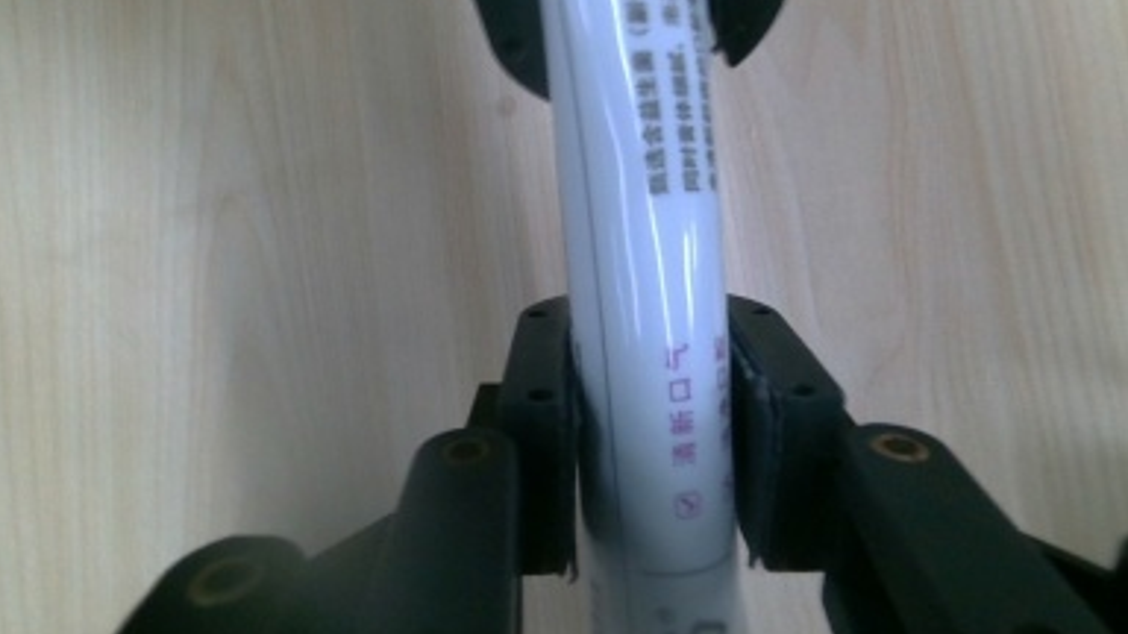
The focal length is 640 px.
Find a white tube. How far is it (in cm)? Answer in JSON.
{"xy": [624, 10], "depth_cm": 6.8}
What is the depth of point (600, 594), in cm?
8.7
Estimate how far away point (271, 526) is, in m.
0.17
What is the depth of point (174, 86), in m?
0.18
